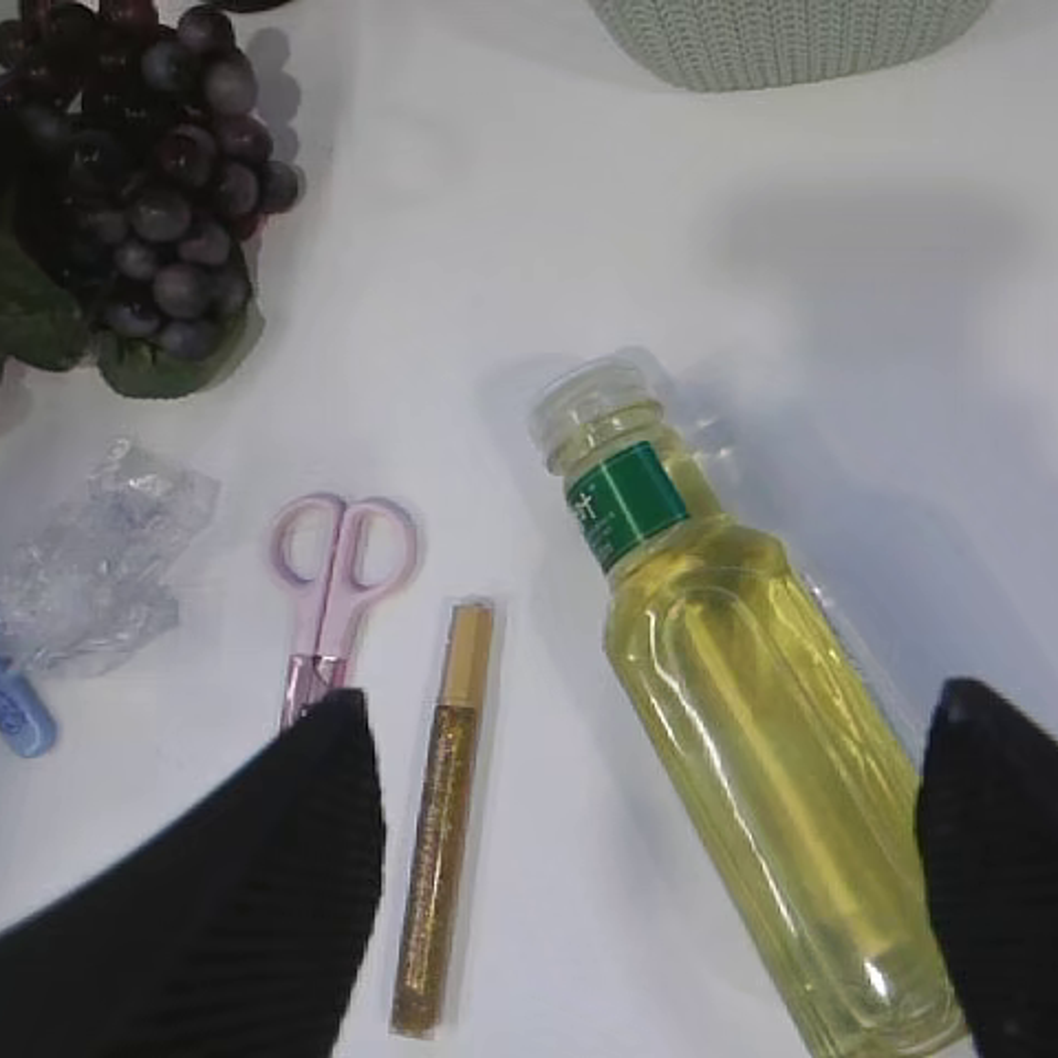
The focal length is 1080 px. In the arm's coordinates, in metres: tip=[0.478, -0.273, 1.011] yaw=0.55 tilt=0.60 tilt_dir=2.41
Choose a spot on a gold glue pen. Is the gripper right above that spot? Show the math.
Gold glue pen: pixel (437, 865)
Where the gripper would land: (752, 671)
Offset right in the picture ≈ -0.101 m
Offset up in the picture ≈ -0.059 m
Picture right, in the arm's axes = (cos(yaw), sin(yaw)) = (cos(0.55), sin(0.55)) = (0.853, 0.523)
Picture up, in the arm's axes = (-sin(yaw), cos(yaw)) = (-0.523, 0.853)
Move = offset right · picture right + offset up · picture up = -0.101 · (0.853, 0.523) + (-0.059) · (-0.523, 0.853) = (-0.055, -0.103) m
Goal = tip + move = (0.478, -0.273) + (-0.055, -0.103) = (0.423, -0.376) m
Length of the move = √((-0.055)² + (-0.103)²) = 0.117 m
Lined up (within 0.02 m)? 0.117 ≥ 0.02, so no
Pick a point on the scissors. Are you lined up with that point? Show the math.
Scissors: pixel (333, 600)
Where the gripper would land: (752, 671)
Offset right in the picture ≈ -0.144 m
Offset up in the picture ≈ 0.023 m
Picture right, in the arm's axes = (cos(yaw), sin(yaw)) = (cos(0.55), sin(0.55)) = (0.853, 0.523)
Picture up, in the arm's axes = (-sin(yaw), cos(yaw)) = (-0.523, 0.853)
Move = offset right · picture right + offset up · picture up = -0.144 · (0.853, 0.523) + 0.023 · (-0.523, 0.853) = (-0.135, -0.056) m
Goal = tip + move = (0.478, -0.273) + (-0.135, -0.056) = (0.343, -0.329) m
Length of the move = √((-0.135)² + (-0.056)²) = 0.146 m
Lined up (within 0.02 m)? 0.146 ≥ 0.02, so no
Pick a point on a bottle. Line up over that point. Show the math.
Bottle: pixel (785, 761)
Where the gripper would land: (752, 671)
Offset right in the picture ≈ 0.008 m
Offset up in the picture ≈ -0.023 m
Picture right, in the arm's axes = (cos(yaw), sin(yaw)) = (cos(0.55), sin(0.55)) = (0.853, 0.523)
Picture up, in the arm's axes = (-sin(yaw), cos(yaw)) = (-0.523, 0.853)
Move = offset right · picture right + offset up · picture up = 0.008 · (0.853, 0.523) + (-0.023) · (-0.523, 0.853) = (0.019, -0.015) m
Goal = tip + move = (0.478, -0.273) + (0.019, -0.015) = (0.497, -0.288) m
Length of the move = √(0.019² + (-0.015)²) = 0.024 m
Lined up before moving (within 0.02 m)? 0.024 ≥ 0.02, so no
